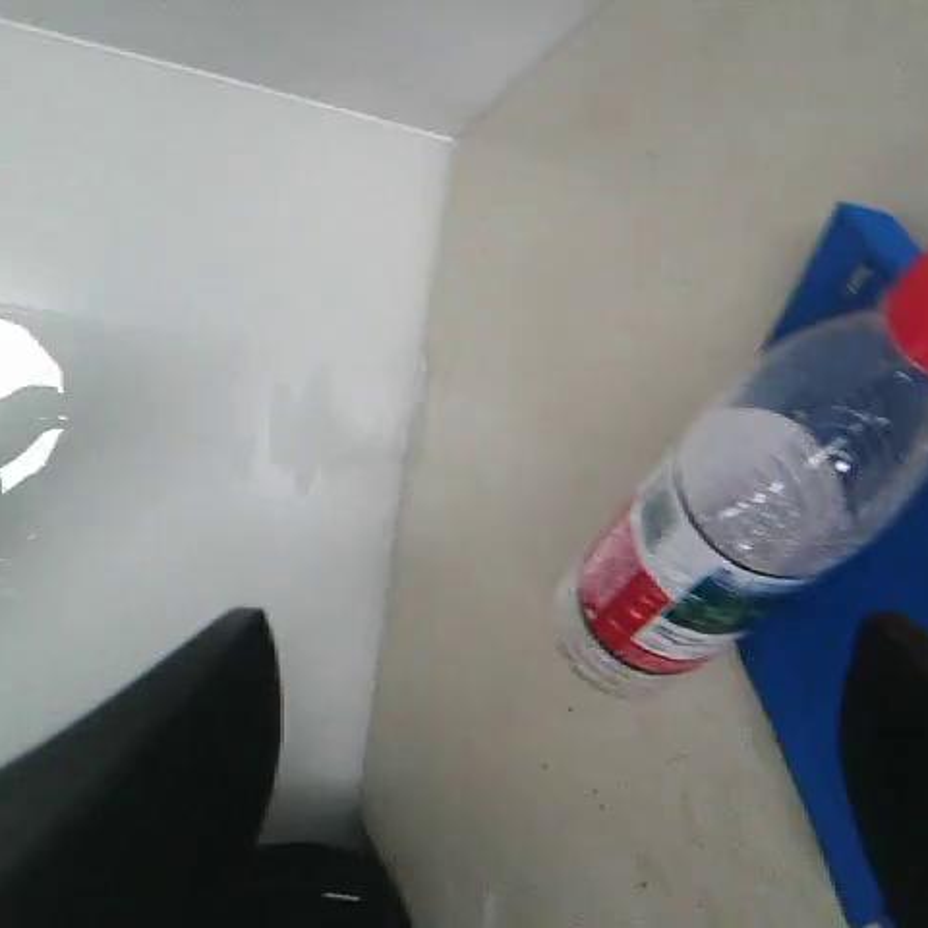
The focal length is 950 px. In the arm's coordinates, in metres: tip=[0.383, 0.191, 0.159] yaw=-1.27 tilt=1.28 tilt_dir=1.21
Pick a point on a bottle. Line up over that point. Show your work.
Bottle: pixel (770, 503)
Where the gripper would land: right of the picture
Gap right in the picture ~ -0.116 m
Gap up in the picture ~ 0.052 m
Picture right, in the arm's axes = (cos(yaw), sin(yaw)) = (cos(-1.27), sin(-1.27)) = (0.296, -0.955)
Picture up, in the arm's axes = (-sin(yaw), cos(yaw)) = (0.955, 0.296)
Move = gap right * picture right + gap up * picture up = -0.116 * (0.296, -0.955) + 0.052 * (0.955, 0.296) = (0.015, 0.126) m
New position = tip + move = (0.383, 0.191) + (0.015, 0.126) = (0.398, 0.317) m
Length of the move = sqrt(0.015**2 + 0.126**2) = 0.127 m
Already lined up (within 0.02 m)? 0.127 >= 0.02, so no
